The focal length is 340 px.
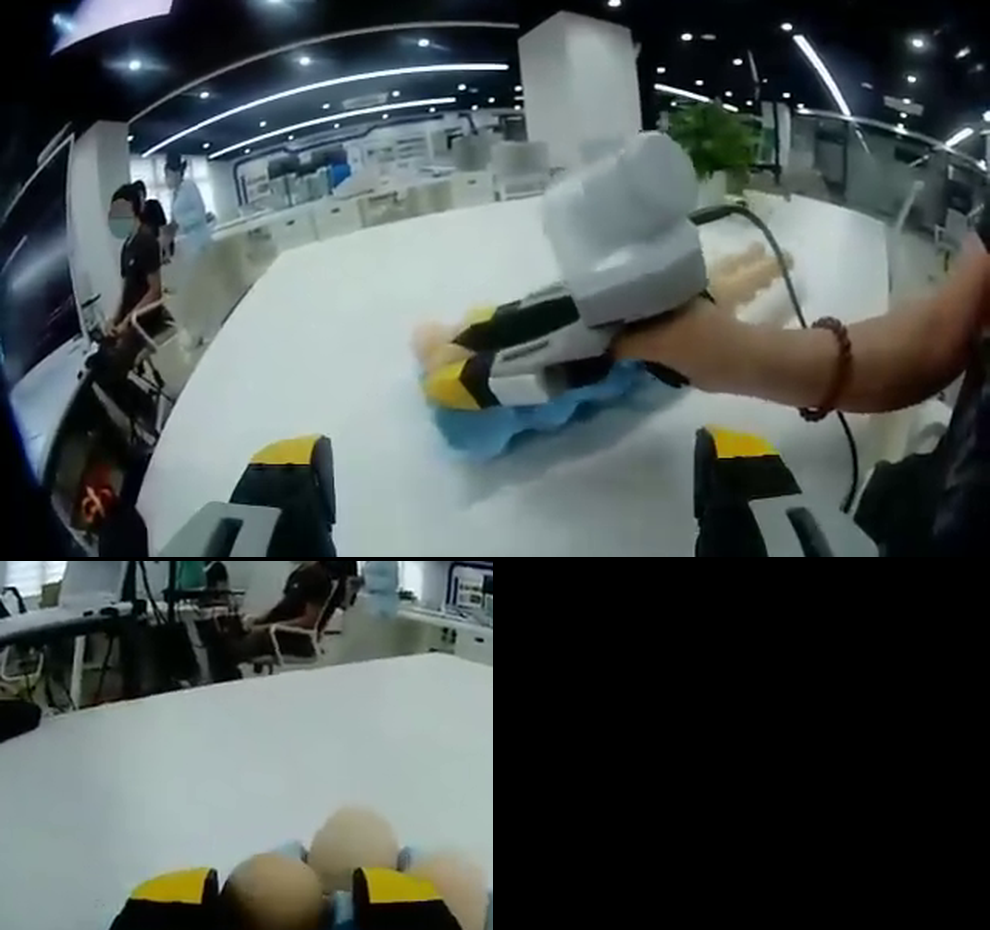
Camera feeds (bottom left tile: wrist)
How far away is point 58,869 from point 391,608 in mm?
2942

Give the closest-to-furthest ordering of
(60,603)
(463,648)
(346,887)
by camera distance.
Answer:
(346,887) → (60,603) → (463,648)

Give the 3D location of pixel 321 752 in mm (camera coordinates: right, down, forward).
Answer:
(70, 7, 309)

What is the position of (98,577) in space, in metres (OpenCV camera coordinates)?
(-0.230, -0.243, 0.430)

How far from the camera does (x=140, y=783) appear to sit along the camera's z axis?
25.9cm

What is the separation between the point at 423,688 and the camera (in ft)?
1.657

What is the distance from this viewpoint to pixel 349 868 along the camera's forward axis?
127 mm

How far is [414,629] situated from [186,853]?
3332 mm

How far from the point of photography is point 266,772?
10.93 inches

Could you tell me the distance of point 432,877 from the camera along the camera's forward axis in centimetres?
10.7

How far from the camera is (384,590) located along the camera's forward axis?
2.438m

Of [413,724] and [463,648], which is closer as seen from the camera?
[413,724]

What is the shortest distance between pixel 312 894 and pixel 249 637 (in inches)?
74.47

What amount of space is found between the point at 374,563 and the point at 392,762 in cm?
277.5

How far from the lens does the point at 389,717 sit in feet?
1.273

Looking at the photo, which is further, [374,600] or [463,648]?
[374,600]

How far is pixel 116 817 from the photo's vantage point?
0.717ft

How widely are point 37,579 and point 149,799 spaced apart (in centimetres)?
428.1

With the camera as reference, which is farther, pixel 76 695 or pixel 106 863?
pixel 76 695

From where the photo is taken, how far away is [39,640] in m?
0.356

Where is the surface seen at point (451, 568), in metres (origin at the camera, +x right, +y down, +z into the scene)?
(3.490, -3.019, 4.443)

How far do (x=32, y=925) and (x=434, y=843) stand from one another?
0.789 ft

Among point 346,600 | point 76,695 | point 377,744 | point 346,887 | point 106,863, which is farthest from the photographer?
point 346,600
